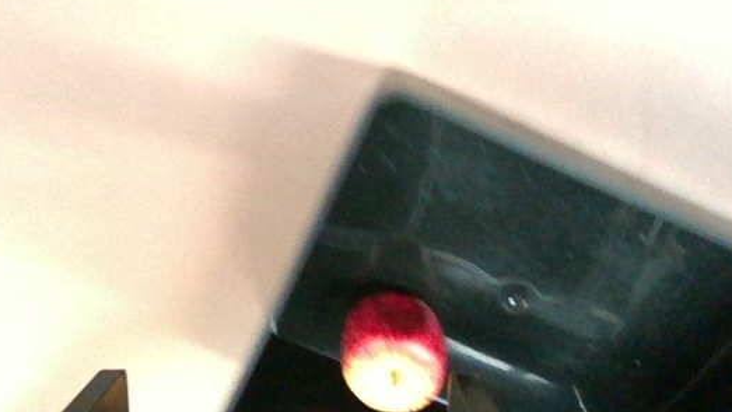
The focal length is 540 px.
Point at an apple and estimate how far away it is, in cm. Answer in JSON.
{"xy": [392, 352], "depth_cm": 33.7}
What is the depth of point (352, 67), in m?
0.333
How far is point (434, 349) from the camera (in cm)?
33.9
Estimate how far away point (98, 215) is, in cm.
40.0
